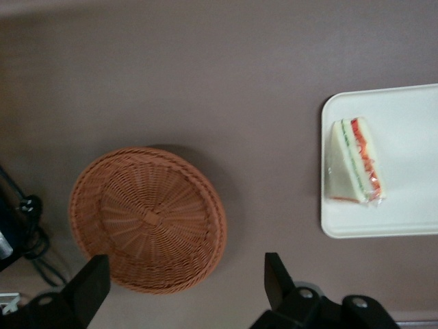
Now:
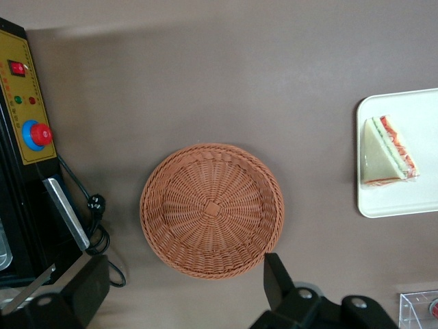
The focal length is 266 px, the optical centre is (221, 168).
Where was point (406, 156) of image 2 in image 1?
[372, 173]
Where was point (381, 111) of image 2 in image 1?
[353, 112]
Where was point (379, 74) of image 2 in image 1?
[352, 66]
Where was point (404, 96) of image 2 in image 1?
[383, 94]
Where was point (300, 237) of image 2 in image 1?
[253, 253]
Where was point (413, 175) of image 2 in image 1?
[377, 198]
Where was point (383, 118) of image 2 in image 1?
[355, 121]
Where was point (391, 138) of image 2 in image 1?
[358, 148]
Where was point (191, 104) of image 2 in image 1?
[125, 99]
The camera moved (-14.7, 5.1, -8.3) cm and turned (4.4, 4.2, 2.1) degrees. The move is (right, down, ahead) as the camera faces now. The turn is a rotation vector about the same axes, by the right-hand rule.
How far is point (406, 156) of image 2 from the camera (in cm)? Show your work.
Match in image 1: (372, 173)
Lens distortion: small
Corrected for the turn = (372, 173) rotated by (-4.4, -4.2, -2.1) degrees = (348, 188)
Parallax in x = 348 - 406 = -58 px
Pixels from centre = 348 - 221 = 127 px
Depth = (focal length · move right - pixels from centre · move ahead) / parallax = (266 · (-14.7) - 127 · (-8.3)) / (-58) = (-3910.2 - (-1054.1)) / (-58) = -2856.1 / (-58) = 49.2 cm
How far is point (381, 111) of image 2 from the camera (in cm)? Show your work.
Match in image 1: (353, 112)
Lens distortion: small
Corrected for the turn = (353, 112) rotated by (-4.4, -4.2, -2.1) degrees = (326, 130)
Parallax in x = 326 - 381 = -55 px
Pixels from centre = 326 - 221 = 105 px
Depth = (focal length · move right - pixels from centre · move ahead) / parallax = (266 · (-14.7) - 105 · (-8.3)) / (-55) = (-3910.2 - (-871.5)) / (-55) = -3038.7 / (-55) = 55.2 cm
